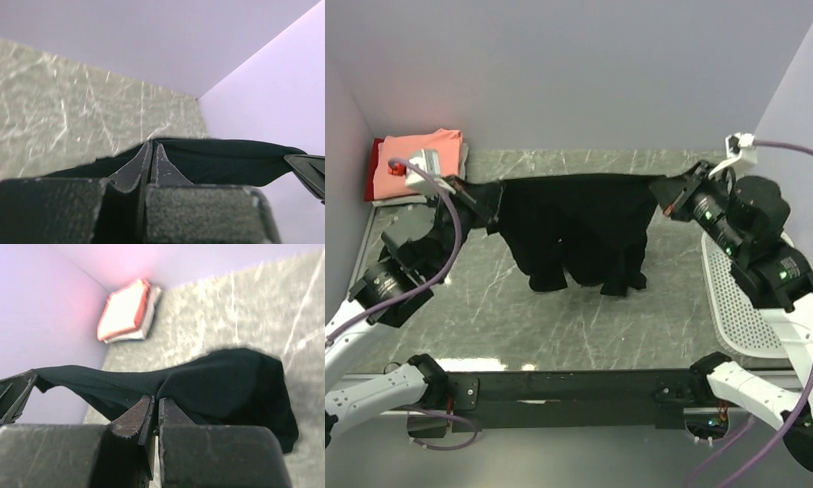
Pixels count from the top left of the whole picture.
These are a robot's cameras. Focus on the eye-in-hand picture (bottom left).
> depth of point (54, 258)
About 78 cm from the camera.
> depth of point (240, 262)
About 61 cm from the camera.
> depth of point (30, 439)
About 3 cm from the camera.
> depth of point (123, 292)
About 84 cm from the camera.
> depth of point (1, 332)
About 65 cm from the camera.
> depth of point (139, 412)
About 9 cm from the camera.
